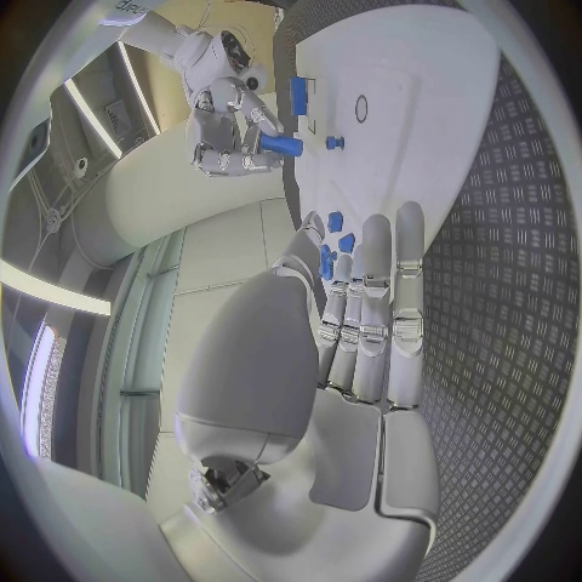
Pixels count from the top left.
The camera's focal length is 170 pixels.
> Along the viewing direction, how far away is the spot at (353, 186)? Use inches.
Maybe 6.6 in.
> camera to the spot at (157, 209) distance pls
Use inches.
Depth: 44.5 in.
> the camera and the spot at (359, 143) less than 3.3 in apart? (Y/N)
N
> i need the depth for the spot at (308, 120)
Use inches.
Maybe 8.9 in.
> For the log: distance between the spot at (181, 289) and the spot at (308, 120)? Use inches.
About 58.6 in, straight-line.
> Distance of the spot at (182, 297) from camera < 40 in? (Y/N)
N
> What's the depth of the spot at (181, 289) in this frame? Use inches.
The camera is 50.3 in from the spot at (181, 289).
